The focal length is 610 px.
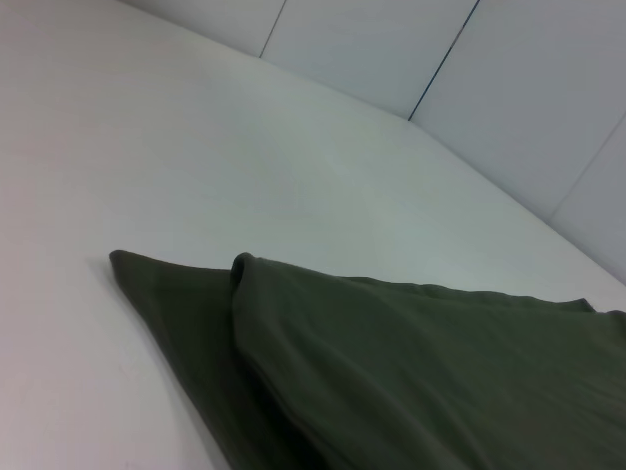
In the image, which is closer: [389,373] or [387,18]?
[389,373]

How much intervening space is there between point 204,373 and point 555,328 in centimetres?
35.4

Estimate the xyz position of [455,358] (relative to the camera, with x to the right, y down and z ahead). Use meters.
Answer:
(0.090, 0.078, 0.387)

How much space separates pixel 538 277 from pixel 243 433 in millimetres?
536

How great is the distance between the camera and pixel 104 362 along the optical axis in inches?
9.60

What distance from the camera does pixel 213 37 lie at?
975 millimetres

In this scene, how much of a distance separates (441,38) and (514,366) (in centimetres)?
92.2

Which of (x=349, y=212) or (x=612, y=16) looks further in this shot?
(x=612, y=16)

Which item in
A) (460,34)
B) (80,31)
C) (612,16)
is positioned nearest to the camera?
(80,31)

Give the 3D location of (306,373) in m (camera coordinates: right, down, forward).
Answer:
(-0.003, 0.063, 0.275)

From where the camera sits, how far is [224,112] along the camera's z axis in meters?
0.657

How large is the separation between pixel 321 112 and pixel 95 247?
64.1 cm

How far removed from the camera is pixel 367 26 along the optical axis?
1108 mm

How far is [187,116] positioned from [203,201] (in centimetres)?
18.3

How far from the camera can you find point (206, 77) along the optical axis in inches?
29.53

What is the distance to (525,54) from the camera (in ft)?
3.640

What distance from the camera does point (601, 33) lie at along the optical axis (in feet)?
3.318

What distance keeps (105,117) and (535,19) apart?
89.1 cm

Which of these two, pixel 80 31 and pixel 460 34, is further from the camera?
pixel 460 34

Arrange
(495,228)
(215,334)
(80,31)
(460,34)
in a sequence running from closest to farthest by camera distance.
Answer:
(215,334) < (80,31) < (495,228) < (460,34)

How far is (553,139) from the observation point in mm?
1044

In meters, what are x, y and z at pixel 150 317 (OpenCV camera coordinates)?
(-0.075, 0.038, 0.281)

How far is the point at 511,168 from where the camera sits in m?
1.095
